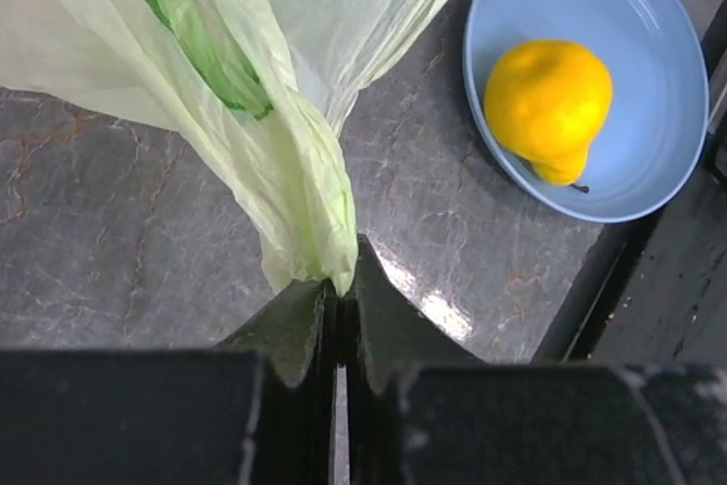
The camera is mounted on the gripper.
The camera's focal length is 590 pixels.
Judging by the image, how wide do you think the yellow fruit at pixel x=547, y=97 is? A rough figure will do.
7 cm
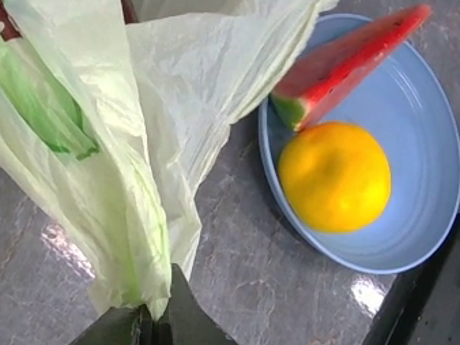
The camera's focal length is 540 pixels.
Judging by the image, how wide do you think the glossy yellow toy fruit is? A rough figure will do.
7 cm
